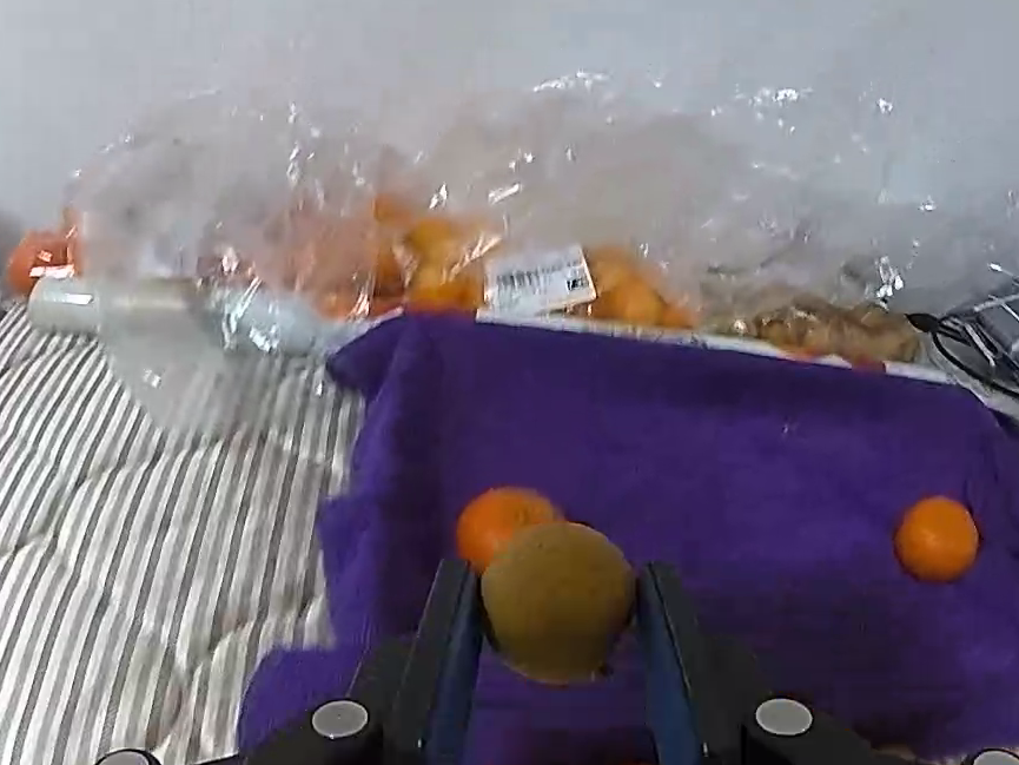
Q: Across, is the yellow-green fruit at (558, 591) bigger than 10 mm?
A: Yes
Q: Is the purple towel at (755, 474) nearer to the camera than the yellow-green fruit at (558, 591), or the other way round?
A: Closer: the yellow-green fruit
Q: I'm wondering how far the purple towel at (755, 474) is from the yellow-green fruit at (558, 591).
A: Just about 254 mm.
